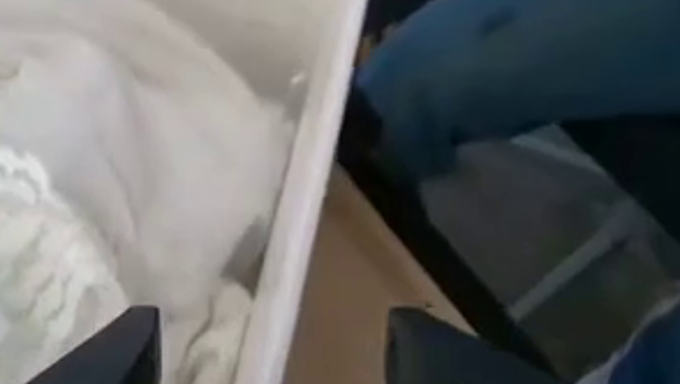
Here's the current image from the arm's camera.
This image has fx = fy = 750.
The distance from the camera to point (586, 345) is 51.1 in.
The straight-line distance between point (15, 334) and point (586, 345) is 47.3 in.
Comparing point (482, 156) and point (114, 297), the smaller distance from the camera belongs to point (114, 297).
